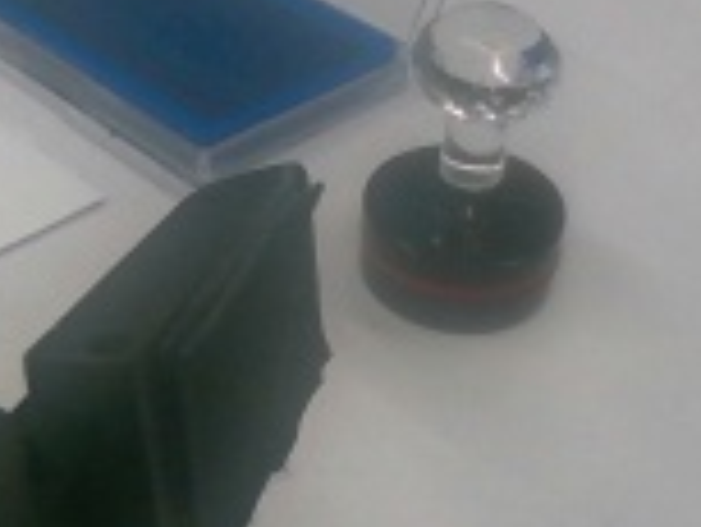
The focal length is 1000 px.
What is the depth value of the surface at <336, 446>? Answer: 226 millimetres.
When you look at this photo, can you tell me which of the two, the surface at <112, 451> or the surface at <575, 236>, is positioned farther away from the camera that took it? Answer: The surface at <575, 236>.
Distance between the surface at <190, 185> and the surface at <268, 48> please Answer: 59 millimetres.
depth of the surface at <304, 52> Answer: 324 millimetres.
